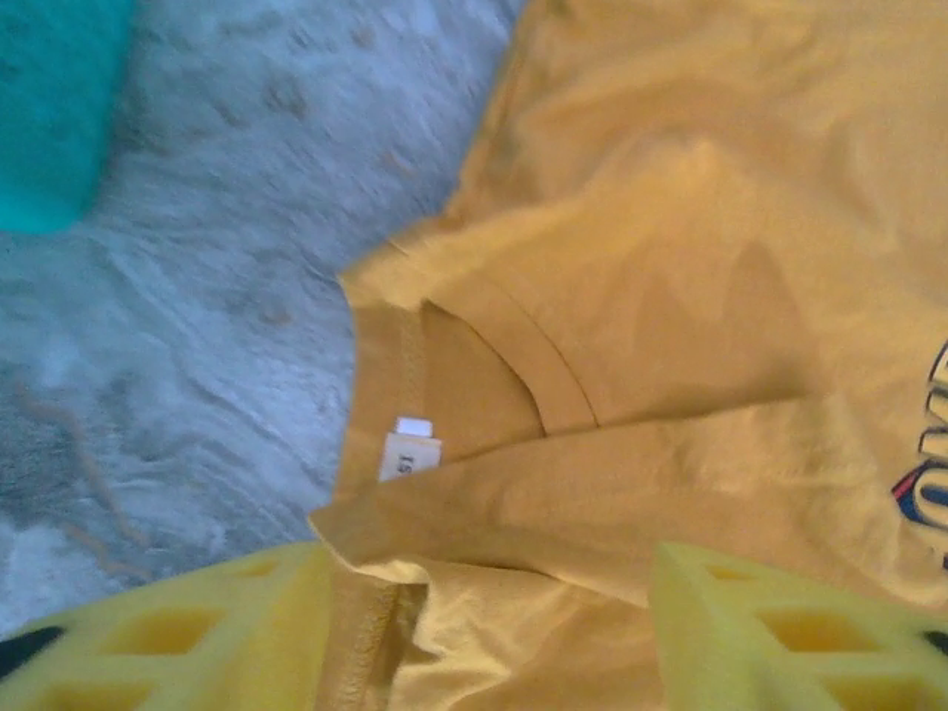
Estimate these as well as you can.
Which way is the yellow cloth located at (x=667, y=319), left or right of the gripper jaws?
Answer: right
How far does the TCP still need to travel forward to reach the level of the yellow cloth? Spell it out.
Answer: one hundred ten millimetres
